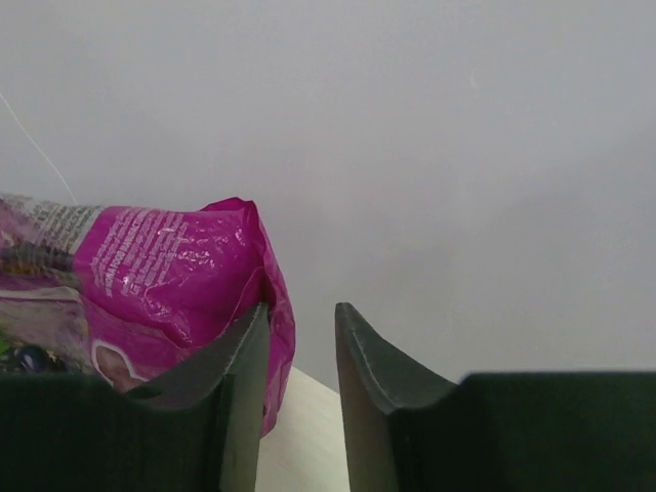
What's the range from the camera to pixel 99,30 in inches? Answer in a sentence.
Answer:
I'd estimate 10.0 inches.
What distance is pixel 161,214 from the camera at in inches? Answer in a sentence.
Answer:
I'd say 5.9 inches.
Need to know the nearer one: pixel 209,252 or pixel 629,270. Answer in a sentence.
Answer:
Pixel 209,252 is closest.
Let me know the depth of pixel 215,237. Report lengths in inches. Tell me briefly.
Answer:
About 5.9 inches from the camera.
